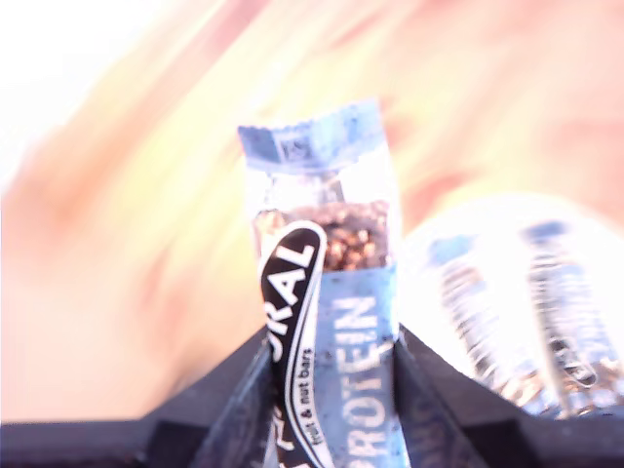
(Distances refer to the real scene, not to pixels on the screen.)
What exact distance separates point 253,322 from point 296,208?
1.008 ft

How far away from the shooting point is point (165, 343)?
1.377 ft

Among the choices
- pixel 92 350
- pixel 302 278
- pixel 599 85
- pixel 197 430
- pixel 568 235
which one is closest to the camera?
pixel 197 430

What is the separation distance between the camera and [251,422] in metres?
0.099

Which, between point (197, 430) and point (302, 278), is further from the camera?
point (302, 278)

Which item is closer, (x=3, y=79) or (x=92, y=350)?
(x=92, y=350)

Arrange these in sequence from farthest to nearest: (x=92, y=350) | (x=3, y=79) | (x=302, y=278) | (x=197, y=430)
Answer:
(x=3, y=79)
(x=92, y=350)
(x=302, y=278)
(x=197, y=430)

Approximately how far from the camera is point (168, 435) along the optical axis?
6.2 centimetres

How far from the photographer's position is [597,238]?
1.075 feet

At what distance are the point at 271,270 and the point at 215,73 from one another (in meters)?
0.524

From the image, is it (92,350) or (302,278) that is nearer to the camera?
(302,278)

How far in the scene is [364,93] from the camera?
0.472 metres

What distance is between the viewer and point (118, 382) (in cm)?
41.9

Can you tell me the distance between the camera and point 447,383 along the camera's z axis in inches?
3.62

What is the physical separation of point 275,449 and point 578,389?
246mm

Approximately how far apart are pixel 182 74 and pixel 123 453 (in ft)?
2.000

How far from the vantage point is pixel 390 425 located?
0.114 metres

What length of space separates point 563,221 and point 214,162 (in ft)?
1.154

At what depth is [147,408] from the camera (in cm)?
39.8

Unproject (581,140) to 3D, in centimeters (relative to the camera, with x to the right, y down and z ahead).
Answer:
(22.1, -8.3, 37.2)

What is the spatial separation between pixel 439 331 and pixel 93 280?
1.218 ft

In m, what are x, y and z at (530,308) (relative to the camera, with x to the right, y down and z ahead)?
(0.150, 0.049, 0.314)

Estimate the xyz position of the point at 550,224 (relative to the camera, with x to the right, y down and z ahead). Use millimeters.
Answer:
(178, -11, 341)
